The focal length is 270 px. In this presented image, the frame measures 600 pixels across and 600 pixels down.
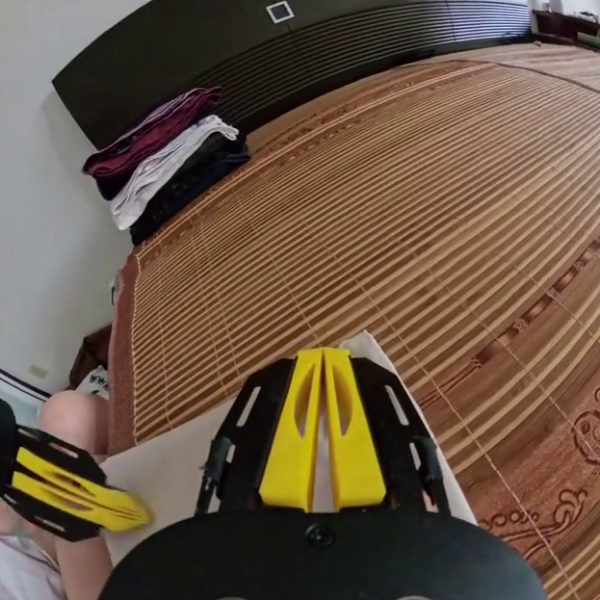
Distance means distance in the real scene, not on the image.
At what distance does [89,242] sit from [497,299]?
8.576ft

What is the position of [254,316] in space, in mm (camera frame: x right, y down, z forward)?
(-88, 31, 525)

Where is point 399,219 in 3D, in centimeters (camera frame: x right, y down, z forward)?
(19.6, -16.4, 51.1)

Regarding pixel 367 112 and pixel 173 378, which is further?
pixel 367 112

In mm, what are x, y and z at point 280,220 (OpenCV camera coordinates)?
(-49, -201, 671)

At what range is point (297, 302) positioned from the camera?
500mm

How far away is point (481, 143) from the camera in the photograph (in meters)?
0.543

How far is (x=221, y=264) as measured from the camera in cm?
67.7

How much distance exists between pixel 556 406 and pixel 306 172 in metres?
0.794

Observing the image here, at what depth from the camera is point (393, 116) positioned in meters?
0.786

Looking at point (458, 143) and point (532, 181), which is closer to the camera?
point (532, 181)

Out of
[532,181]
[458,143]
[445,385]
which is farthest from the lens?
[458,143]

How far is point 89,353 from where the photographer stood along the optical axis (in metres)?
2.320

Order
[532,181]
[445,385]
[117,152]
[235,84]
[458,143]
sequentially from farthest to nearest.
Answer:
[235,84] > [117,152] > [458,143] > [532,181] > [445,385]

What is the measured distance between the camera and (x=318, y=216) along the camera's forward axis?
620 mm

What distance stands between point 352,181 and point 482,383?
549mm

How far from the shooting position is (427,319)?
1.239 ft

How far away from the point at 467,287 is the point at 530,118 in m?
0.697

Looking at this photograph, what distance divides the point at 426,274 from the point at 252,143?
1.139 m

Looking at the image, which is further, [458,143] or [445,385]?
[458,143]

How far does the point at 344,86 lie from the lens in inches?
59.90

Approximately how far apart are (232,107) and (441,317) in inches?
69.32

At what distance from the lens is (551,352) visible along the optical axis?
0.261 m
